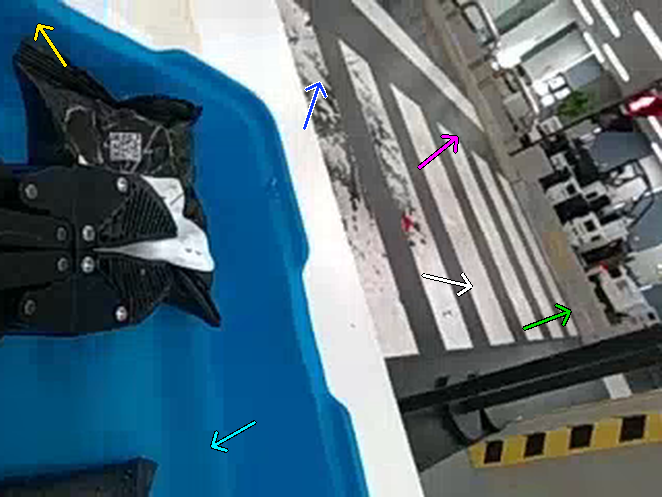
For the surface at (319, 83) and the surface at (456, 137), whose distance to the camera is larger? surface at (456, 137)
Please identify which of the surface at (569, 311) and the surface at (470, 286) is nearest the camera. surface at (470, 286)
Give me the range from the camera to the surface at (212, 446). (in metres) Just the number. 0.24
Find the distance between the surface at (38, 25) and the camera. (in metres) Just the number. 0.20
